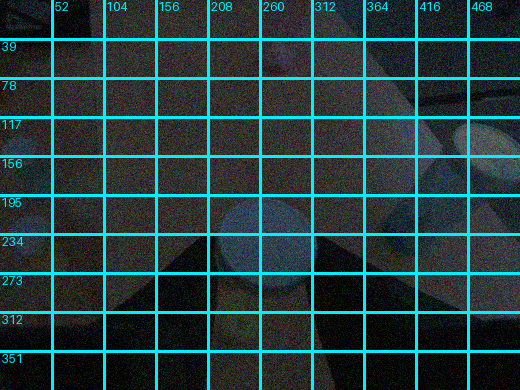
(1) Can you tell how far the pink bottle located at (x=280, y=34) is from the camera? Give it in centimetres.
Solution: It's roughly 21.8cm from the lens.
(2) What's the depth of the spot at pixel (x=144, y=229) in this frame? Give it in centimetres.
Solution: I'd say 15.5cm.
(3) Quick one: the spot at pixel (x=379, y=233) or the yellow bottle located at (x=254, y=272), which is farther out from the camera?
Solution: The spot at pixel (x=379, y=233) is further away.
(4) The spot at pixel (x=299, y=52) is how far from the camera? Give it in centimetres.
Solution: Roughly 25.4cm from the viewpoint.
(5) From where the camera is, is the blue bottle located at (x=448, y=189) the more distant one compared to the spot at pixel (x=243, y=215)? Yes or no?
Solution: Yes.
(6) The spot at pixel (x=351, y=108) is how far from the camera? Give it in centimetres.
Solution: Maybe 22.6cm.
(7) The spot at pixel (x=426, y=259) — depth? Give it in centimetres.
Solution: That's 17.0cm.
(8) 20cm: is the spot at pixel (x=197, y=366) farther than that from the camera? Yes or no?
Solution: No.
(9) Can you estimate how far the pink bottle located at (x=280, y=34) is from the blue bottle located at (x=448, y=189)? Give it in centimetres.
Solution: Best guess: 13.9cm.
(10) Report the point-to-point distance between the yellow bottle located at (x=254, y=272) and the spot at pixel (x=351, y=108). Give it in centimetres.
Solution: I get 16.9cm.
